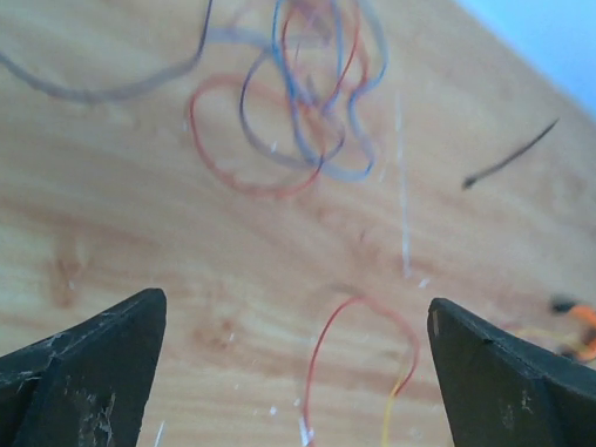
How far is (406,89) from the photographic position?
1.422 ft

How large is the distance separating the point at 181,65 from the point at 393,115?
0.195 meters

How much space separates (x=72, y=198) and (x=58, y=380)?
180 millimetres

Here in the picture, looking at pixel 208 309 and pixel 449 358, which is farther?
pixel 208 309

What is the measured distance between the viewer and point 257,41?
34.5cm

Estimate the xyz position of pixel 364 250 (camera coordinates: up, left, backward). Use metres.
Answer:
(-0.021, -0.050, -0.348)

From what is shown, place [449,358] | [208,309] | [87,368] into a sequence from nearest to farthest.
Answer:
1. [87,368]
2. [449,358]
3. [208,309]

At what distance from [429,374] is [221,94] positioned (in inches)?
10.25

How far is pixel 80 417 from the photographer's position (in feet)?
0.299

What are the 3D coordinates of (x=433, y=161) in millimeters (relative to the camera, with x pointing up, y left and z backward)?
(57, -125, -427)

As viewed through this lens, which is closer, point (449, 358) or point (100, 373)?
point (100, 373)

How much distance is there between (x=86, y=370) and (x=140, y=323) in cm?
3.2

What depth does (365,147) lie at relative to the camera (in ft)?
1.247

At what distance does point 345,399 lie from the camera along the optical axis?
0.302 metres

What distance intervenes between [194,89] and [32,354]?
0.788ft

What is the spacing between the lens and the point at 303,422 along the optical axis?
0.280 metres

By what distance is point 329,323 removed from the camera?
31.2cm

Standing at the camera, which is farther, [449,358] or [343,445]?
[343,445]

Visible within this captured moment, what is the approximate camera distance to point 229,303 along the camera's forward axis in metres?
0.275

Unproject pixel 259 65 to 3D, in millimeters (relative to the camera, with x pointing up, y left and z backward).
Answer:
(115, 28, -340)

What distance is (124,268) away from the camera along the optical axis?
247 millimetres

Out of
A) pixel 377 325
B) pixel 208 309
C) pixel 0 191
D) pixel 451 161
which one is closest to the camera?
pixel 0 191

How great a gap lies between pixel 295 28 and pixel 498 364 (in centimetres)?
33.5
